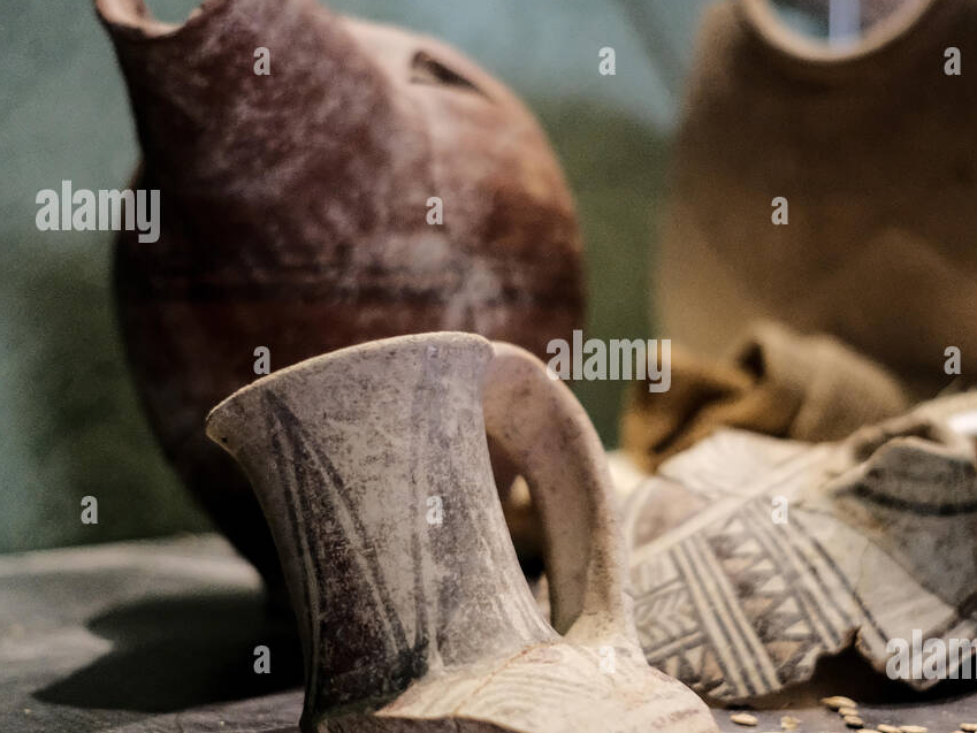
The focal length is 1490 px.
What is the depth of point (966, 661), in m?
0.413
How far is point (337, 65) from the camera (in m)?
0.440
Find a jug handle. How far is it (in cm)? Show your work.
Location: (564, 497)
Endpoints: (510, 344), (615, 647)
Apparent size = sqrt((615 - 510)^2 + (647 - 344)^2) = 321 px
Real size ≈ 8.1 cm
Distance = focal length * real size / apparent size = 1490 * 8.1 / 321 = 37.6 cm
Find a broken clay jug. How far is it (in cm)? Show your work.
Location: (319, 204)
Endpoints: (126, 334), (498, 83)
Apparent size = sqrt((498 - 126)^2 + (334 - 83)^2) = 449 px
Real size ≈ 13.4 cm
Distance = focal length * real size / apparent size = 1490 * 13.4 / 449 = 44.5 cm
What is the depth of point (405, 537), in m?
0.341
